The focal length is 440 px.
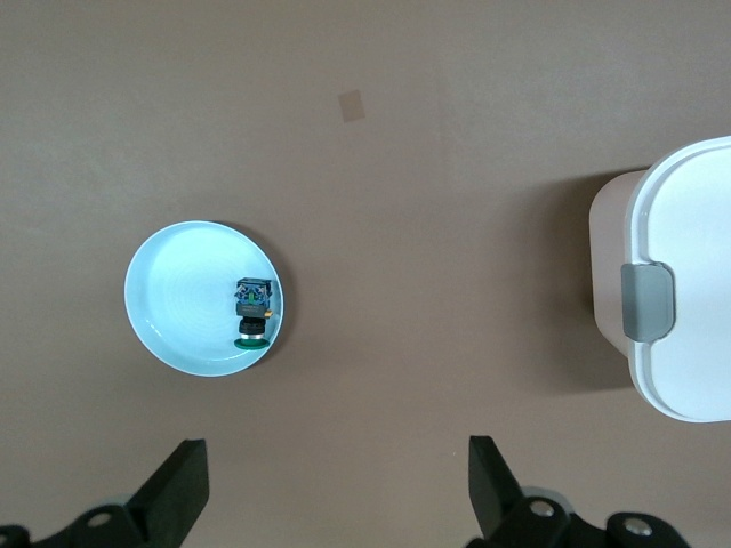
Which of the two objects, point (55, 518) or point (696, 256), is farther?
point (55, 518)

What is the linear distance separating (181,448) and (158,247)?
16.66 inches

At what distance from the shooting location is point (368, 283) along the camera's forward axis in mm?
518

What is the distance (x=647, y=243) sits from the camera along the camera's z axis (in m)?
0.347

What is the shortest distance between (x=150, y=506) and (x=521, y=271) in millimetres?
462

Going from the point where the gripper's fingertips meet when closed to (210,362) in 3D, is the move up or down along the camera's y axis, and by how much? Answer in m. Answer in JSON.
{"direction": "down", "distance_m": 0.040}

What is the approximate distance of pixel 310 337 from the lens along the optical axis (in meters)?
0.534

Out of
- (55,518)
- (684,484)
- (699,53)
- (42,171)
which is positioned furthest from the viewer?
(55,518)

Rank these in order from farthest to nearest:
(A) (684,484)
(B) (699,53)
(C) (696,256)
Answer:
1. (A) (684,484)
2. (B) (699,53)
3. (C) (696,256)

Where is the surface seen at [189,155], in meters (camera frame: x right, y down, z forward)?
(-0.202, -0.139, 0.496)

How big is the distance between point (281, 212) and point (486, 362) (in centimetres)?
29.9

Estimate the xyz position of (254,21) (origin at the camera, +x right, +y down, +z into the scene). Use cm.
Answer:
(-12.2, -27.4, 46.5)

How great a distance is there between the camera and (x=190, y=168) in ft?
1.636

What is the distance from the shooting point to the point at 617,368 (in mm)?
527

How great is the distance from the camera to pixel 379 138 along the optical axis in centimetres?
48.4

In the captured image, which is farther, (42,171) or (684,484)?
(684,484)

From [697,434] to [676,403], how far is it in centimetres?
23.3

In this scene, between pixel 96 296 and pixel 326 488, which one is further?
pixel 326 488

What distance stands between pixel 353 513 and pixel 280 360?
0.231 meters

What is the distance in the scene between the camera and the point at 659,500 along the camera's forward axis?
559 millimetres

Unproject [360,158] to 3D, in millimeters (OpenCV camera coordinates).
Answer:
(-10, -134, 489)

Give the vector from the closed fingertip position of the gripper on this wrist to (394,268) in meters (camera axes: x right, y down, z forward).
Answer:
(0.040, -0.074, 0.349)

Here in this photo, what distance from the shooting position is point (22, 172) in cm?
50.7

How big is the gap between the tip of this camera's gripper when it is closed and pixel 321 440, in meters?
0.424

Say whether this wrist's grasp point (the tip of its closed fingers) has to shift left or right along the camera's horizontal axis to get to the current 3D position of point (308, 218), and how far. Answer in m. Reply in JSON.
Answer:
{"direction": "left", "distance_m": 0.058}

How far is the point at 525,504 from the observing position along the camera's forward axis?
0.108m

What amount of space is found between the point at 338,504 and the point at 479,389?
240mm
